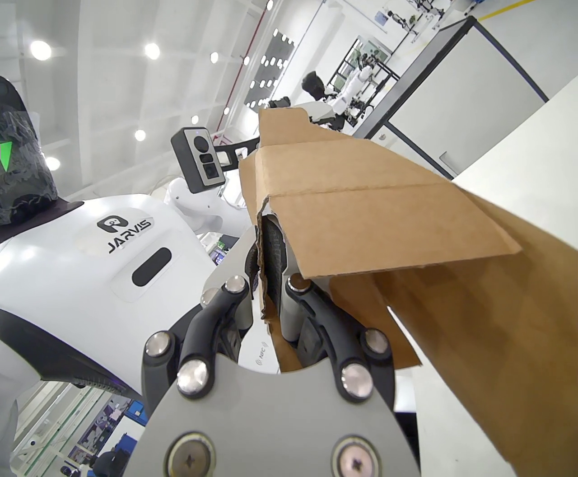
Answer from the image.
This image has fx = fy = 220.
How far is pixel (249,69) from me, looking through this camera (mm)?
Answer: about 6198mm
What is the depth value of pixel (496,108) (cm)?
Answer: about 62.7cm
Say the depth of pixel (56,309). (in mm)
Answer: about 230mm
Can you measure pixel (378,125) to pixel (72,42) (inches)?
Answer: about 159.5in
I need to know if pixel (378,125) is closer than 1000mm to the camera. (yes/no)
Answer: yes
